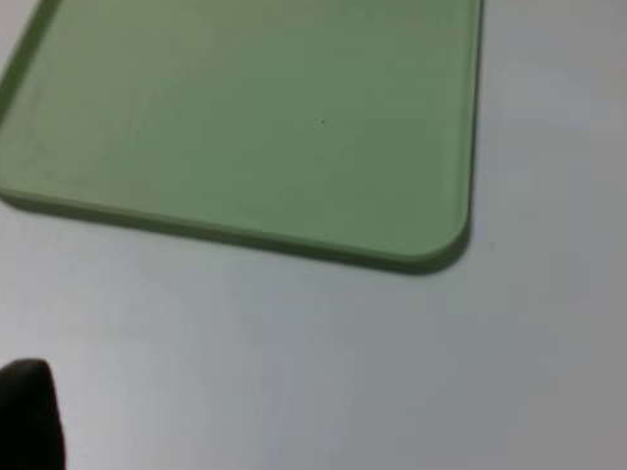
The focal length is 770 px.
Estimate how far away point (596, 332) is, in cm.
39.4
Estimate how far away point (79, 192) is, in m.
0.408
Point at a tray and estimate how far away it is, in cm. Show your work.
Pixel: (256, 72)
Opposite edges: (11, 59), (476, 89)
Span in pixels = √((476 - 11)² + (89 - 59)²) = 466 px
Real span ≈ 27.1 cm
Depth = focal length · real span / span in pixels = 770 · 27.1 / 466 = 44.8 cm
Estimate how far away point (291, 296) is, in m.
0.389
